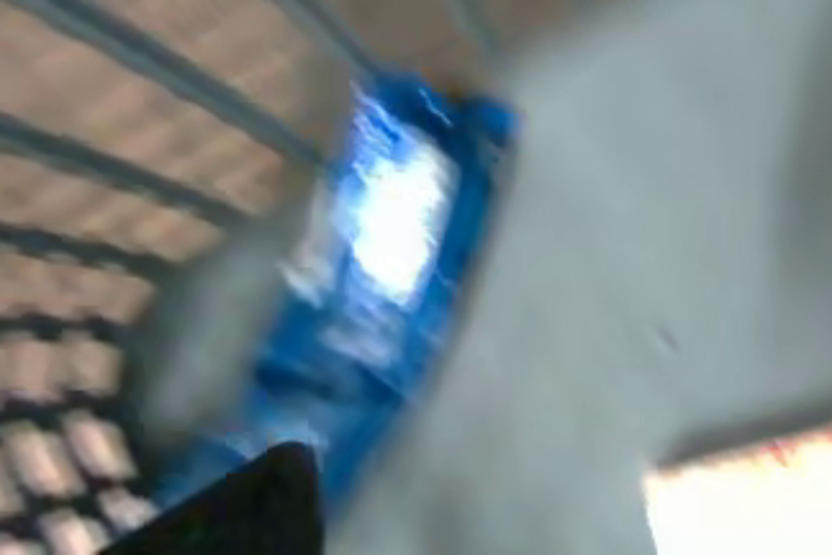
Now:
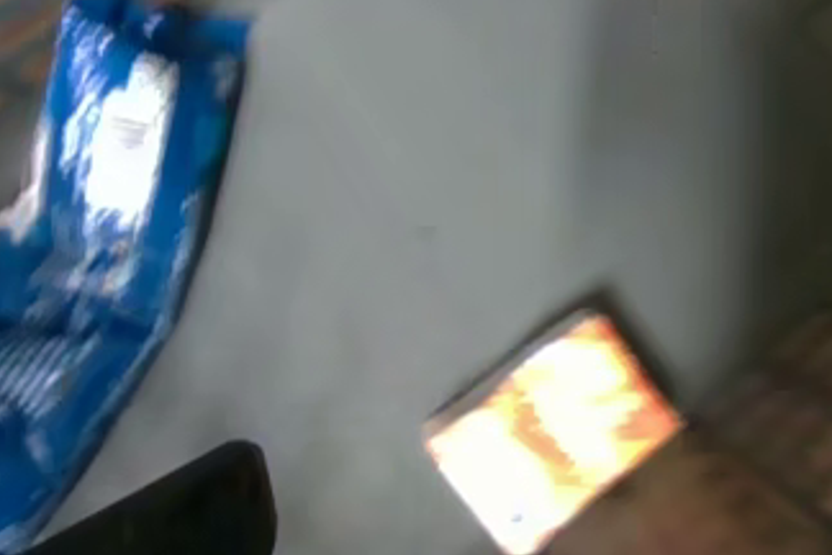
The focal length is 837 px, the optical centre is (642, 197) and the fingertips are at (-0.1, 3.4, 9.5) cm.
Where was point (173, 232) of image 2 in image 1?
[435, 304]
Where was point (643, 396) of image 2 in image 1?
out of view
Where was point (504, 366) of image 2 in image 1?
[747, 445]
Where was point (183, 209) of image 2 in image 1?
[446, 285]
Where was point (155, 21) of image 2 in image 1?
[441, 108]
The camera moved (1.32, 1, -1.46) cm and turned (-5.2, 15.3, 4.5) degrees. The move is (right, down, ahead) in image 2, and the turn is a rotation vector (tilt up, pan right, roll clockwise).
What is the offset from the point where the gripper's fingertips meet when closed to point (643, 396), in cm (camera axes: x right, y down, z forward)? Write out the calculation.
Match in image 1: out of view, so can't triangulate
Depth ≈ 32.2 cm
Right of the camera = (x - centre x) × depth / focal length = (643 - 642) × 32.2 / 837 = 0.0 cm
Down from the camera = (y - centre y) × depth / focal length = (396 - 197) × 32.2 / 837 = 7.7 cm
From the fingertips = (right, down, depth) - fingertips = (0.0, 7.7, 32.2) - (-0.1, 3.4, 9.5) = (0.1, 4.3, 22.7) cm
If I closed now, would that point be between the fingertips? no
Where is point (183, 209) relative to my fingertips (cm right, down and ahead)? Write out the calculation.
Match in image 1: (446, 285)
Lens distortion: small
Corrected for the turn = (446, 285) rotated by (5.2, -15.3, -4.5) degrees = (196, 240)
Disparity in y = 240 - 209 = 31 px
Pixels from centre = 240 - 197 = 43 px
Depth = (focal length × move down - pixels from centre × move ahead) / disparity = (837 × 1 - 43 × (-1.46)) / 31 = (837 - (-62.78)) / 31 = 899.78 / 31 = 29.0 cm
Right of the camera ≈ -16.1 cm
Down from the camera ≈ 0.4 cm
From the fingertips = (right, down, depth) - fingertips = (-16.1, 0.4, 29.0) - (-0.1, 3.4, 9.5) = (-16.0, -3.0, 19.5) cm
If I closed now, would that point be between the fingertips? no
